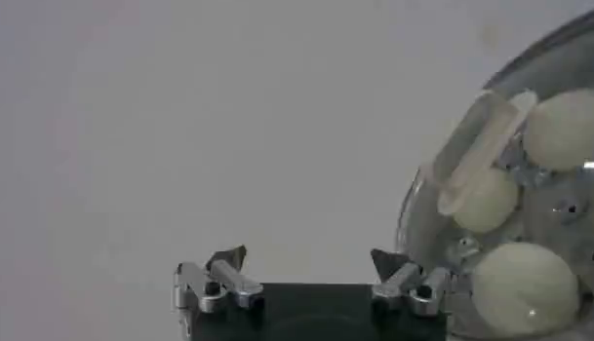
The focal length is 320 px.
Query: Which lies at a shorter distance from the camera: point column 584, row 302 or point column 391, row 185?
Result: Point column 584, row 302.
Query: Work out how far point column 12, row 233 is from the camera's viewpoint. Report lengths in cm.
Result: 53.8 cm.
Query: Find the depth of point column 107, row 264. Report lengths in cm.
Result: 56.1 cm.
